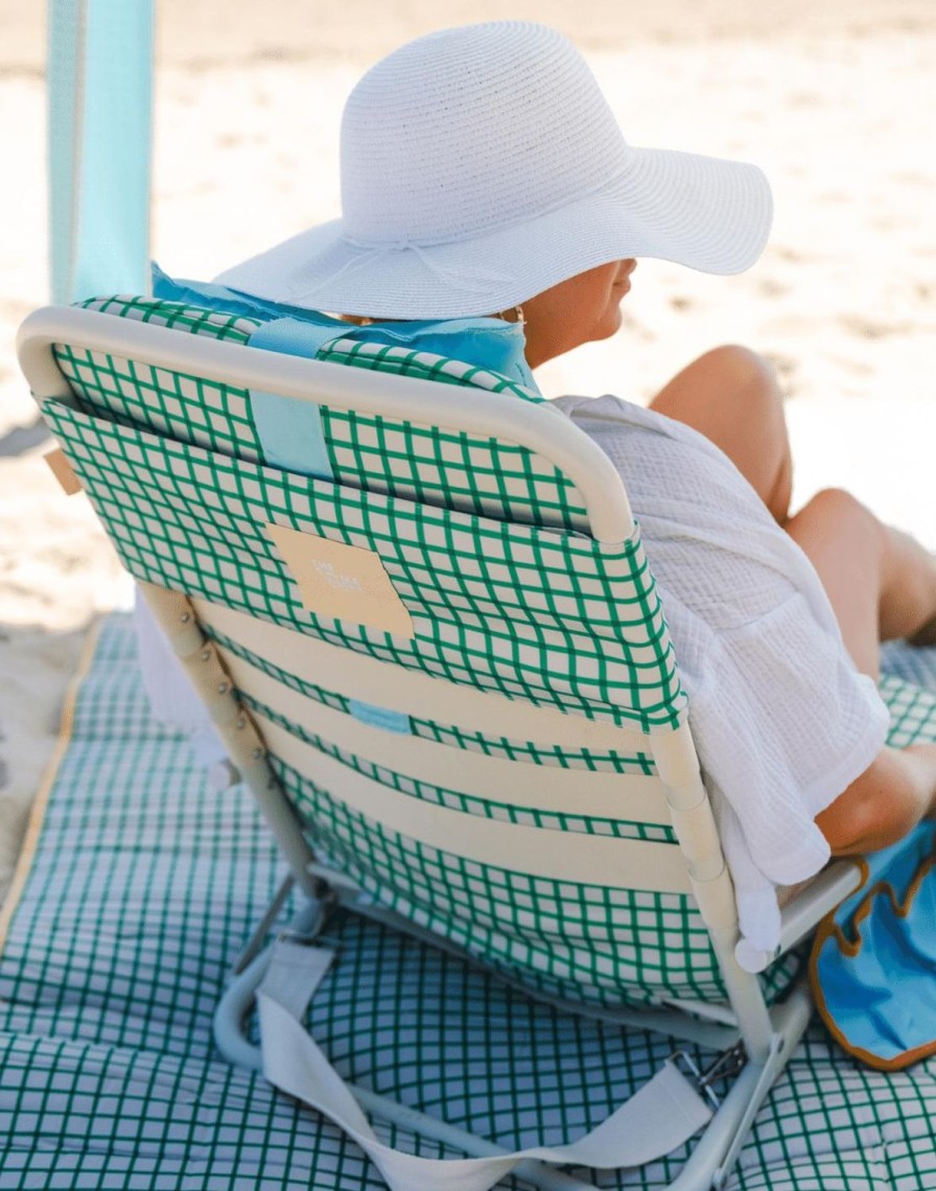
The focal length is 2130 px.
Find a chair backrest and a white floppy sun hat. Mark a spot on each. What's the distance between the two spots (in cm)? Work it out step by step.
Chair backrest: pixel (414, 632), depth ≈ 145.0 cm
White floppy sun hat: pixel (498, 188), depth ≈ 153.8 cm
Difference in the image plane ≈ 32.4 cm
Depth difference = 153.8 - 145.0 = 8.8 cm
Distance = √(difference in the image plane² + depth difference²) = √(32.4² + 8.8²) = 33.6 cm
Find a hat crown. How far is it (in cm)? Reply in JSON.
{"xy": [473, 136], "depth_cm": 152.9}
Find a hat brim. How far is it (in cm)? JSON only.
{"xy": [535, 247], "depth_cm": 150.9}
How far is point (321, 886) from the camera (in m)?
1.965
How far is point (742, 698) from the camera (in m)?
1.508
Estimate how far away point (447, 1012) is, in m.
1.843
